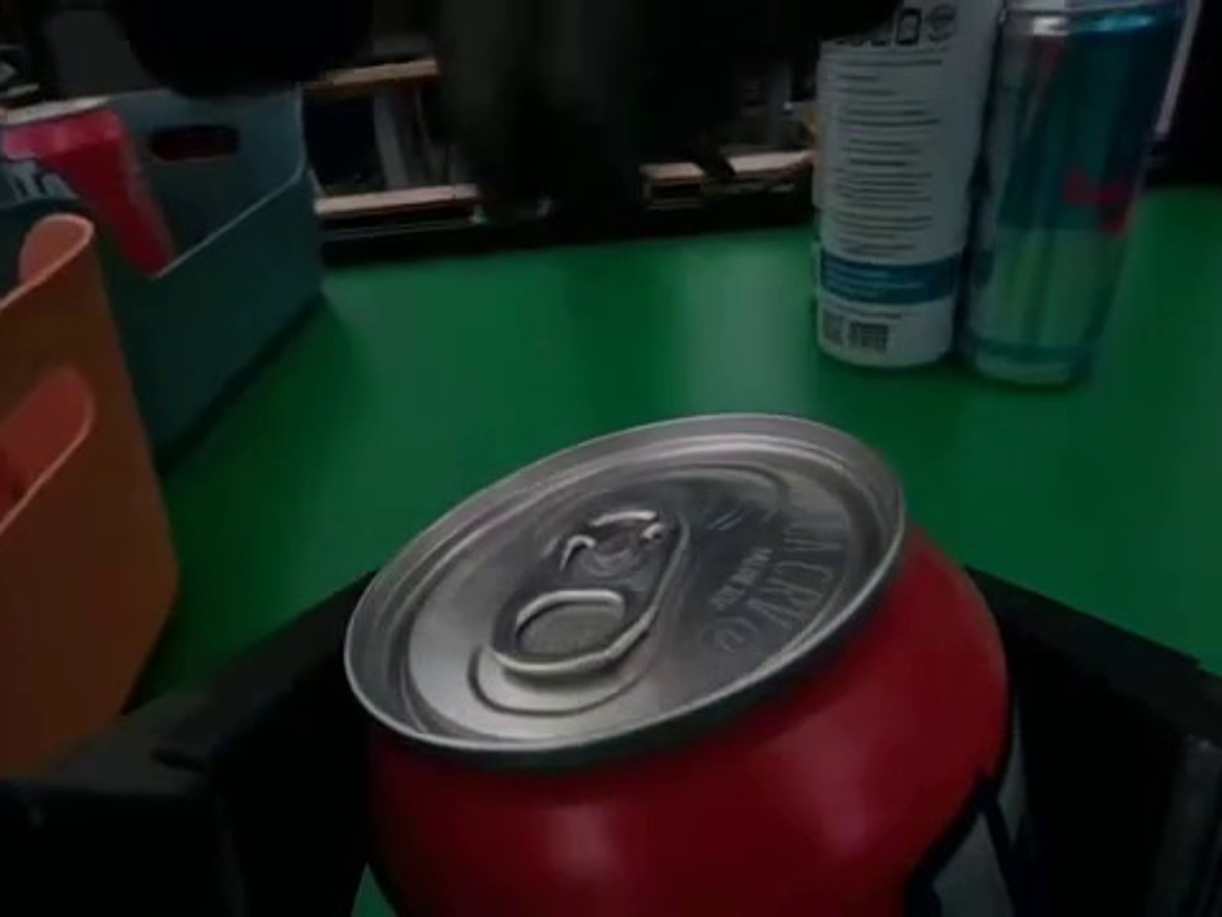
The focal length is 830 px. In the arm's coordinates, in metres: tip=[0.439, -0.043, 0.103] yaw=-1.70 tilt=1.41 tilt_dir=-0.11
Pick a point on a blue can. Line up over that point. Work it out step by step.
Blue can: pixel (1083, 49)
Spot straight below the gripper: (660, 610)
Gap right in the image ≈ 0.150 m
Gap up in the image ≈ 0.202 m
Image right, in the arm's axes = (cos(yaw), sin(yaw)) = (cos(-1.70), sin(-1.70)) = (-0.129, -0.992)
Image up, in the arm's axes = (-sin(yaw), cos(yaw)) = (0.992, -0.129)
Move = gap right * image right + gap up * image up = 0.150 * (-0.129, -0.992) + 0.202 * (0.992, -0.129) = (0.181, -0.175) m
Goal = tip + move = (0.439, -0.043) + (0.181, -0.175) = (0.620, -0.218) m
Length of the move = sqrt(0.181^2 + (-0.175)^2) = 0.252 m
Lined up already (within 0.02 m)? 0.252 >= 0.02, so no
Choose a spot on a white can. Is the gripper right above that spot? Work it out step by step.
White can: pixel (902, 75)
Spot straight below the gripper: (660, 610)
Gap right in the image ≈ 0.101 m
Gap up in the image ≈ 0.222 m
Image right, in the arm's axes = (cos(yaw), sin(yaw)) = (cos(-1.70), sin(-1.70)) = (-0.129, -0.992)
Image up, in the arm's axes = (-sin(yaw), cos(yaw)) = (0.992, -0.129)
Move = gap right * image right + gap up * image up = 0.101 * (-0.129, -0.992) + 0.222 * (0.992, -0.129) = (0.207, -0.129) m
Goal = tip + move = (0.439, -0.043) + (0.207, -0.129) = (0.646, -0.172) m
Length of the move = sqrt(0.207^2 + (-0.129)^2) = 0.244 m
Lined up (within 0.02 m)? 0.244 >= 0.02, so no
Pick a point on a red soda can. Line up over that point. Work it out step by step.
Red soda can: pixel (64, 138)
Spot straight below the gripper: (660, 610)
Gap right in the image ≈ -0.264 m
Gap up in the image ≈ 0.340 m
Image right, in the arm's axes = (cos(yaw), sin(yaw)) = (cos(-1.70), sin(-1.70)) = (-0.129, -0.992)
Image up, in the arm's axes = (-sin(yaw), cos(yaw)) = (0.992, -0.129)
Move = gap right * image right + gap up * image up = -0.264 * (-0.129, -0.992) + 0.340 * (0.992, -0.129) = (0.371, 0.218) m
Goal = tip + move = (0.439, -0.043) + (0.371, 0.218) = (0.810, 0.175) m
Length of the move = sqrt(0.371^2 + 0.218^2) = 0.430 m
Lined up already (within 0.02 m)? 0.430 >= 0.02, so no
